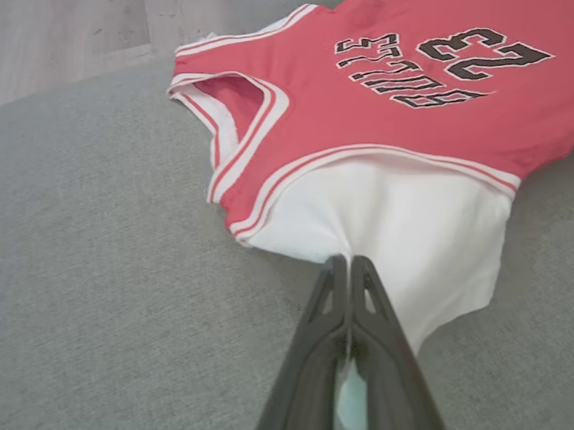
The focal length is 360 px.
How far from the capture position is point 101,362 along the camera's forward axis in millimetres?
200

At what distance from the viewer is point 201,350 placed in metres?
0.193

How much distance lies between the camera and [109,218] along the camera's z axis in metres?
0.255

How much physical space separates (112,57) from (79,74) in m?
0.100

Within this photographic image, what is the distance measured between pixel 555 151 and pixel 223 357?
22.2 cm

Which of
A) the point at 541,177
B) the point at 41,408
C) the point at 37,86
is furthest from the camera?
the point at 37,86

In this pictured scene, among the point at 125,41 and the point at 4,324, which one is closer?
the point at 4,324

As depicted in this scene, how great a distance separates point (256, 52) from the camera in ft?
1.117

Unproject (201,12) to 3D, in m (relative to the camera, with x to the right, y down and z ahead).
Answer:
(-0.262, -0.633, 1.212)

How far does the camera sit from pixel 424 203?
0.144 m

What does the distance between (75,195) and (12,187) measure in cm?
5.8

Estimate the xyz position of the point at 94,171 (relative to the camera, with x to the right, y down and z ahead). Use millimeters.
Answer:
(-137, -31, 285)

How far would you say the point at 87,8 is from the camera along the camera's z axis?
129.6 cm

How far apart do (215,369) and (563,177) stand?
0.246 m

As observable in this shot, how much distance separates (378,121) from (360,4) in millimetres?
203

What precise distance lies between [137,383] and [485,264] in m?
0.180

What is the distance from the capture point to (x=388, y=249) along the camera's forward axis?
0.131m

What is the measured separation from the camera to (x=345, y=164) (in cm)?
15.6

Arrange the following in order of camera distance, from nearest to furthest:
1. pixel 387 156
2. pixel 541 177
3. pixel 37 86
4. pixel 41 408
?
pixel 387 156 < pixel 41 408 < pixel 541 177 < pixel 37 86

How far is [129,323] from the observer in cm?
20.9

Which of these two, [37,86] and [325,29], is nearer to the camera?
[325,29]

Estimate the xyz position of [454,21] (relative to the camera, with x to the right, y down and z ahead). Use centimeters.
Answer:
(16.1, -18.9, 33.6)

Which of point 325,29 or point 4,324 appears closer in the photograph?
point 4,324
